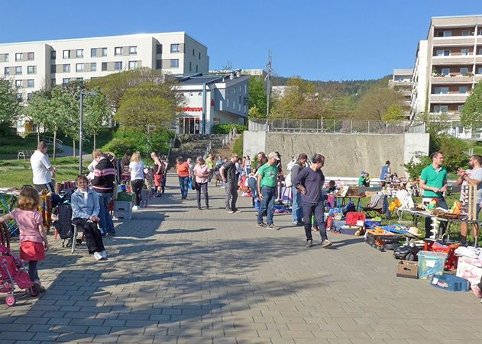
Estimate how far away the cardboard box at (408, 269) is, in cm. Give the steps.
Opposite edges: (396, 269), (418, 269)
Physical size ≈ 33.4 cm
Apparent size = 418 - 396 = 22 px
Focal length ≈ 470 px
Distance from the camera = focal length × physical size / apparent size = 470 × 33.4 / 22 = 713.5 cm
